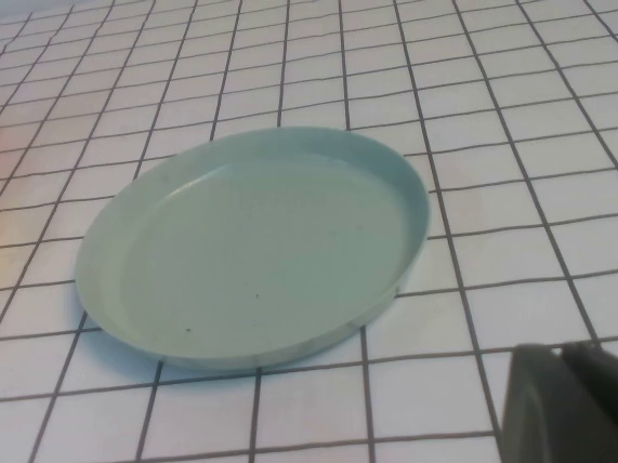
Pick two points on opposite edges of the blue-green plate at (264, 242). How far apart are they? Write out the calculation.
Actual size: about 19.5 cm
Edge pixels: (77, 285), (428, 215)
Apparent size = sqrt((428 - 77)^2 + (285 - 215)^2) = 358 px
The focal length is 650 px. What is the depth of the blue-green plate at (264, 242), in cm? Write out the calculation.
Depth = focal length * actual size / apparent size = 650 * 19.5 / 358 = 35.4 cm
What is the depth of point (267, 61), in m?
0.601
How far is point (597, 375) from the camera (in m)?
0.099
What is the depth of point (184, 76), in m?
0.603
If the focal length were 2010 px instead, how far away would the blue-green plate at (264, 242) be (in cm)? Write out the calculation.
Depth = focal length * actual size / apparent size = 2010 * 19.5 / 358 = 109.5 cm
